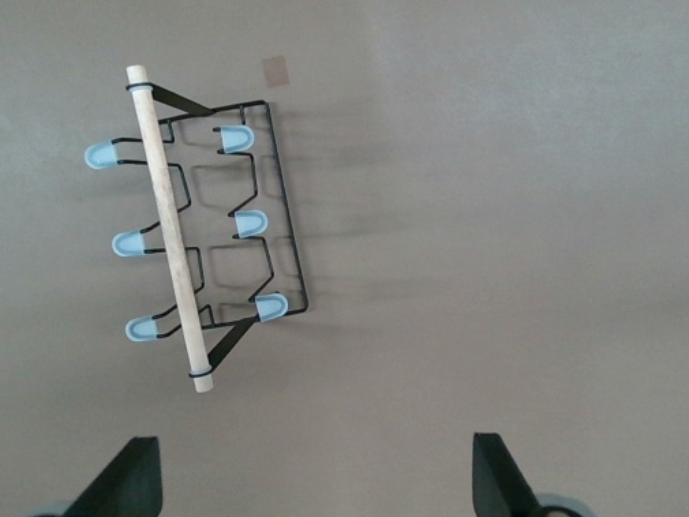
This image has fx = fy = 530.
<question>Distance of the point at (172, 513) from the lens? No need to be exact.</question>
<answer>Approx. 0.63 metres</answer>
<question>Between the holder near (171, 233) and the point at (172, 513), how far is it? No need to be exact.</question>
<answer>Approx. 0.40 metres</answer>
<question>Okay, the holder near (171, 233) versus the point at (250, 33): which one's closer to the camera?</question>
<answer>The holder near (171, 233)</answer>
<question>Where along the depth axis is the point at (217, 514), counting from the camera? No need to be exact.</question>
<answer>Approx. 0.63 metres</answer>
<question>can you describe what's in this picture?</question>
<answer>a black wire rack with light blue tips and a pale wooden bar sits against a plain greyish-beige surface, with two dark gripper fingers at the bottom edge.</answer>
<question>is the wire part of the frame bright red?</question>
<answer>no, the wire is black</answer>
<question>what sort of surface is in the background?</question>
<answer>a plain, smooth greyish-beige surface</answer>
